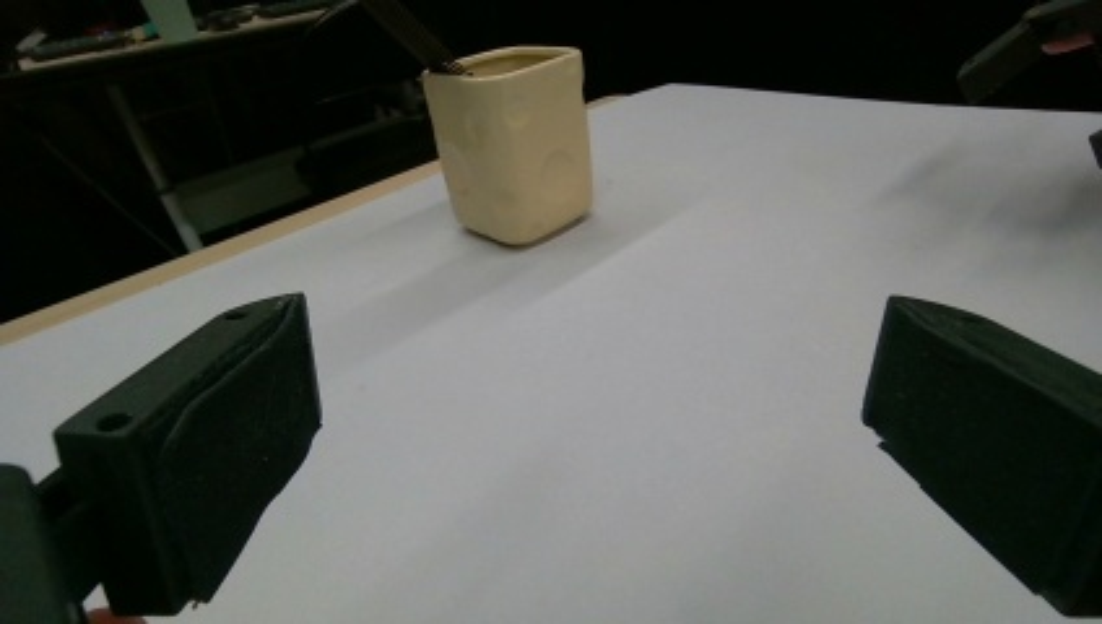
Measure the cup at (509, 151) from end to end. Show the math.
Physical size ≈ 13.6 cm
Edges: (501, 50), (517, 242)
Size in the image = √((517 − 501)² + (242 − 50)²) = 193 px
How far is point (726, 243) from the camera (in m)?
0.356
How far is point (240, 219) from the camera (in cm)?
162.7
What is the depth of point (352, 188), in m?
1.249
